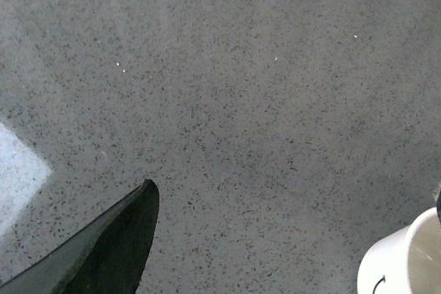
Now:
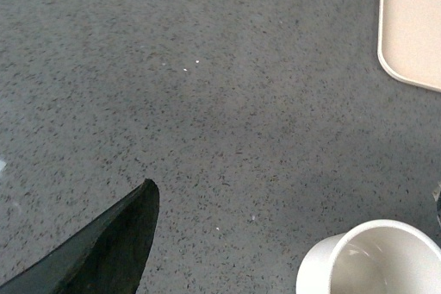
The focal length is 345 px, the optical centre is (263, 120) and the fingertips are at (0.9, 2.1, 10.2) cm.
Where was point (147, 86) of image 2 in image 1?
[229, 72]
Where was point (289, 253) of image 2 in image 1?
[351, 246]
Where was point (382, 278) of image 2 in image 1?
out of view
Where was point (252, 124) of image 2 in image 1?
[323, 119]
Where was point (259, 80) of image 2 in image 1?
[332, 82]
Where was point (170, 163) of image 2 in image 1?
[242, 141]
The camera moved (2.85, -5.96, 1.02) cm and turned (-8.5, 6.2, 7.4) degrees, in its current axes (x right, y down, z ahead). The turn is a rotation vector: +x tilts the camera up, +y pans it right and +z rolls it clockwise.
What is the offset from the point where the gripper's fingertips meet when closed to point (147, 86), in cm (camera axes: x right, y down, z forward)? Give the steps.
Match in image 1: (229, 72)
Lens distortion: small
Corrected for the turn = (229, 72) rotated by (8.5, -6.2, -7.4) degrees = (179, 25)
Parallax in y = 25 - 86 = -61 px
Pixels from centre = 25 - 120 = -95 px
Depth = (focal length * move down - pixels from centre * move ahead) / parallax = (345 * (-5.96) - (-95) * 1.02) / (-61) = (-2056.2 - (-96.9)) / (-61) = -1959.3 / (-61) = 32.1 cm
Right of the camera = (x - centre x) * depth / focal length = (147 - 263) * 32.1 / 345 = -10.8 cm
Down from the camera = (y - centre y) * depth / focal length = (86 - 120) * 32.1 / 345 = -3.2 cm
From the fingertips = (right, down, depth) - fingertips = (-10.8, -3.2, 32.1) - (0.9, 2.1, 10.2) = (-11.7, -5.3, 21.9) cm
Would the fingertips close on that exact spot? no
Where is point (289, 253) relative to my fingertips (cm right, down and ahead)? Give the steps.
Match in image 1: (351, 246)
Lens distortion: small
Corrected for the turn = (351, 246) rotated by (8.5, -6.2, -7.4) degrees = (321, 179)
Parallax in y = 179 - 253 = -74 px
Pixels from centre = 179 - 120 = 59 px
Depth = (focal length * move down - pixels from centre * move ahead) / parallax = (345 * (-5.96) - 59 * 1.02) / (-74) = (-2056.2 - 60.18) / (-74) = -2116.38 / (-74) = 28.6 cm
Right of the camera = (x - centre x) * depth / focal length = (289 - 263) * 28.6 / 345 = 2.2 cm
Down from the camera = (y - centre y) * depth / focal length = (253 - 120) * 28.6 / 345 = 11.0 cm
From the fingertips = (right, down, depth) - fingertips = (2.2, 11.0, 28.6) - (0.9, 2.1, 10.2) = (1.3, 8.9, 18.4) cm
Would the fingertips close on that exact spot? no
